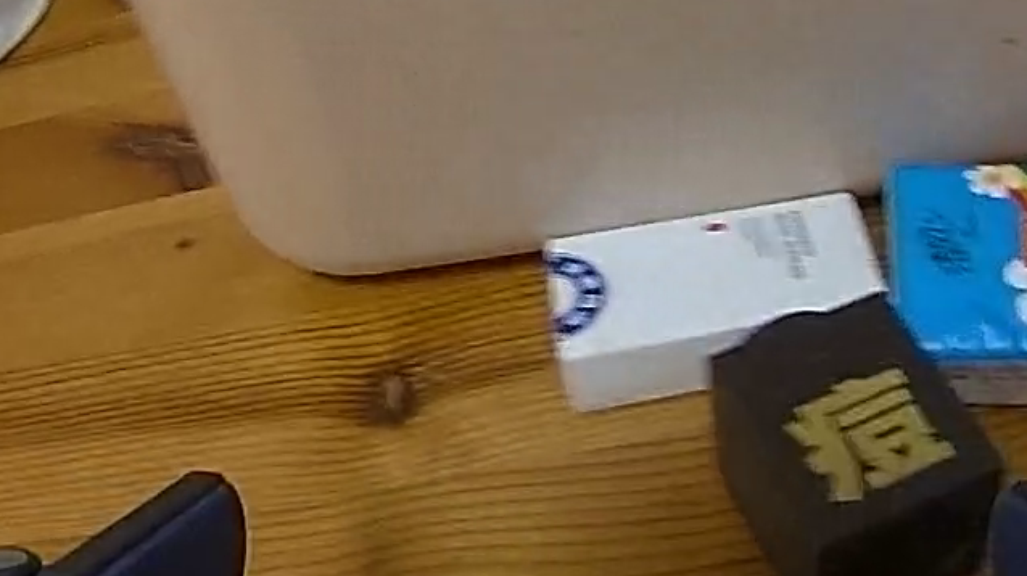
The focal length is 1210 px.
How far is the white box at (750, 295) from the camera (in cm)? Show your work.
Physical size ≈ 6.1 cm
Edges: (551, 329), (881, 274)
Size in the image = sqrt((881 - 551)^2 + (329 - 274)^2) = 335 px
Distance = focal length * physical size / size in the image = 1210 * 6.1 / 335 = 22.0 cm
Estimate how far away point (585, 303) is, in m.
0.220
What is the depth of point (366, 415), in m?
0.226
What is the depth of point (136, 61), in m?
0.330
